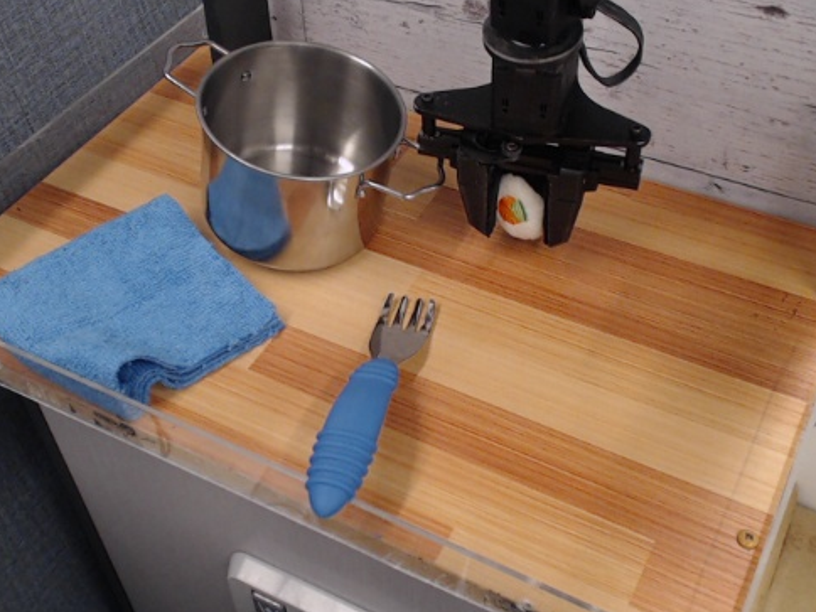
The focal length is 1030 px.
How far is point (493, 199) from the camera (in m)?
0.484
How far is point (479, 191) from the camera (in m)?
0.464
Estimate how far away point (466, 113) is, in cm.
44.5
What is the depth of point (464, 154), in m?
0.451
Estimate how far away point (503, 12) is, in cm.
39.5
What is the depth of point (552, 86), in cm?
41.1
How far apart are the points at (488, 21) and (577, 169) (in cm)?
7.5
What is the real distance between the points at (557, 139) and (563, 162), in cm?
1.9
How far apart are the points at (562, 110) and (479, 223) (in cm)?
7.3
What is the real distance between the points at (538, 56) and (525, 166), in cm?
7.0
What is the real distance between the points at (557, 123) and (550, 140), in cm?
0.9
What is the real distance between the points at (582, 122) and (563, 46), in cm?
4.7
